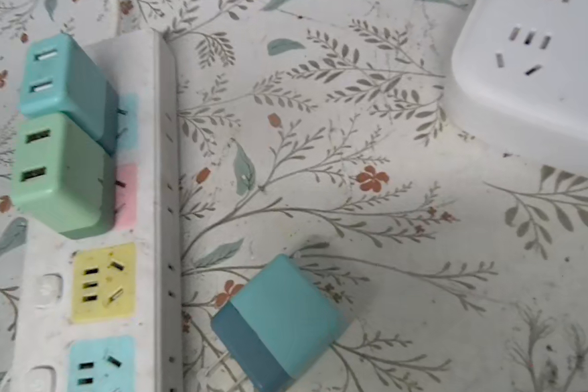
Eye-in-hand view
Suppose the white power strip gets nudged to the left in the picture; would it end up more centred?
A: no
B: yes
A
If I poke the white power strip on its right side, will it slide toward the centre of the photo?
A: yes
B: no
B
